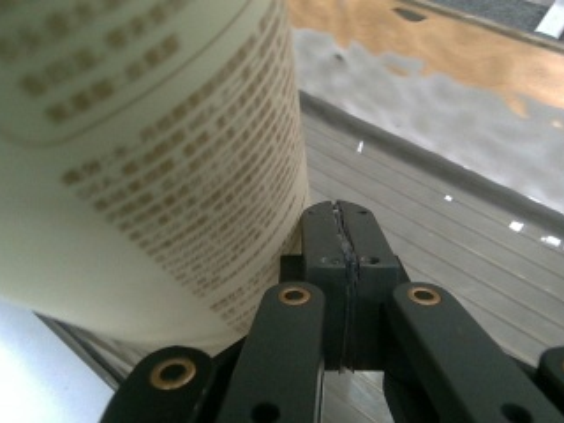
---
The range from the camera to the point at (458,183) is 180 mm.
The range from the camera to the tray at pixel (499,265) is 160 mm.
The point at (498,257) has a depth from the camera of 162 mm.
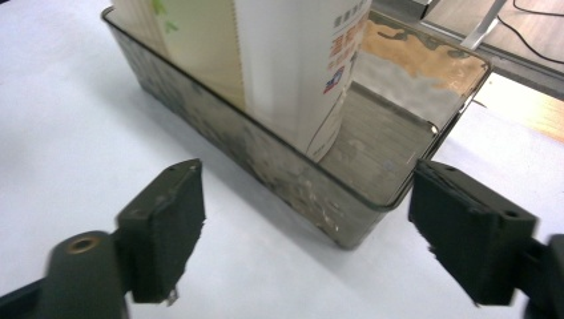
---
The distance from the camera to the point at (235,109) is 173 mm.
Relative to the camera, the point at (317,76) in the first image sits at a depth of 203 mm.
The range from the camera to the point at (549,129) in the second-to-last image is 140 mm.
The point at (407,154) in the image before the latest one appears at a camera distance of 191 mm.
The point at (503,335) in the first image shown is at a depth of 147 mm.
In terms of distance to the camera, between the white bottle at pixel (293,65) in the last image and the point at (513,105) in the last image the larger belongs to the point at (513,105) in the last image.
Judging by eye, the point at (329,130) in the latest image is 212 mm from the camera.
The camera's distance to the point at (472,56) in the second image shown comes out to 211 mm.
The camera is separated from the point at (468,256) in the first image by 164 mm.
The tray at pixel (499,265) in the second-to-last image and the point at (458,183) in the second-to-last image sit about 42 mm from each other.
